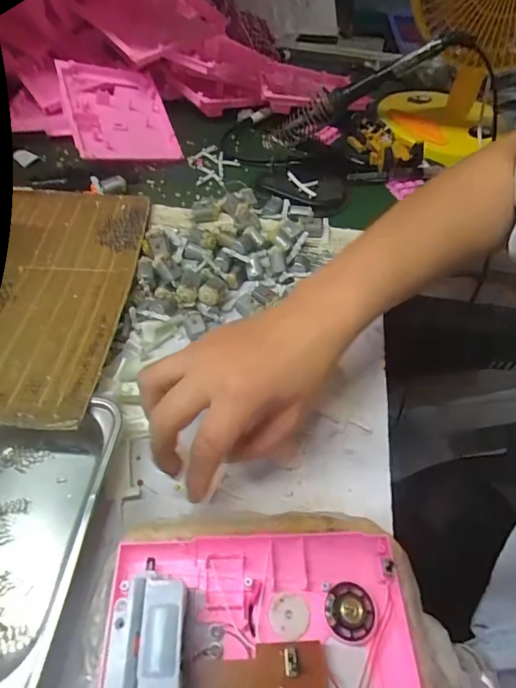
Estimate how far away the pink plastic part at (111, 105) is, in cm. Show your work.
Edge pixels: (55, 62), (182, 157)
True size: about 20.7 cm
Size in the image = sqrt((182 - 55)^2 + (157 - 62)^2) = 159 px
Focal length: about 420 px
Depth = focal length * true size / size in the image = 420 * 20.7 / 159 = 54.7 cm
